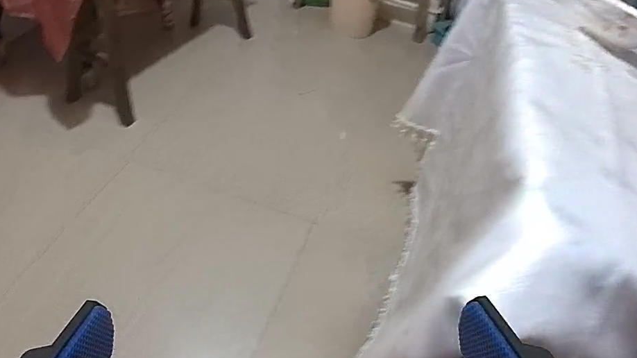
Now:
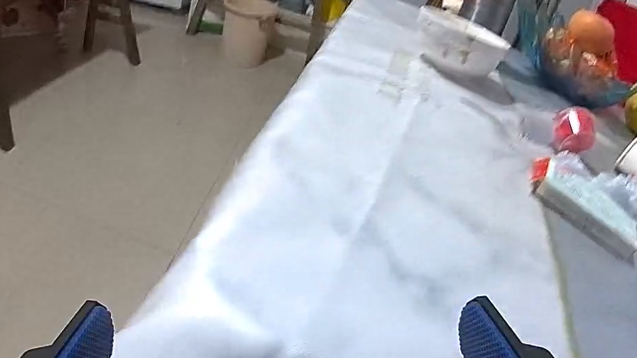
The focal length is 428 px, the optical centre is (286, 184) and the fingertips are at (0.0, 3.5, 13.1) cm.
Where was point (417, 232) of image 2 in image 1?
out of view
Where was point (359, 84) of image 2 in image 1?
[557, 54]
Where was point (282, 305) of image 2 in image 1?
[604, 232]
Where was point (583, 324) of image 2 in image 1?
out of view
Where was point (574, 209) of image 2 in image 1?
out of view
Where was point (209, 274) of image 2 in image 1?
[550, 207]
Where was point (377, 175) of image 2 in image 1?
[609, 133]
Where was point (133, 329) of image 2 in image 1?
[501, 260]
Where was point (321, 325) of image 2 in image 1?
[628, 247]
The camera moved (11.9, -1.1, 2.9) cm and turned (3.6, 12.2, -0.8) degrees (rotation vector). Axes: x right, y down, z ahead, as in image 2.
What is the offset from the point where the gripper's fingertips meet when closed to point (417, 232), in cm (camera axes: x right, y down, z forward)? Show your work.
Same point in image 1: out of view, so can't triangulate
Estimated depth ≈ 22.5 cm
Right of the camera ≈ 7.2 cm
Down from the camera ≈ 2.6 cm
Offset = (right, down, depth) − fingertips = (7.2, 2.6, 22.5) − (0.0, 3.5, 13.1) = (7.2, -0.9, 9.4) cm
Would the fingertips close on that exact spot? no
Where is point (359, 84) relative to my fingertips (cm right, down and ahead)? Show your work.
Same point in image 1: (557, 54)
Lens distortion: too large to triangulate
Estimated depth ≈ 36.2 cm
Right of the camera ≈ 6.3 cm
Down from the camera ≈ -8.7 cm
Offset = (right, down, depth) − fingertips = (6.3, -8.7, 36.2) − (0.0, 3.5, 13.1) = (6.3, -12.2, 23.1) cm
Would the fingertips close on that exact spot? no
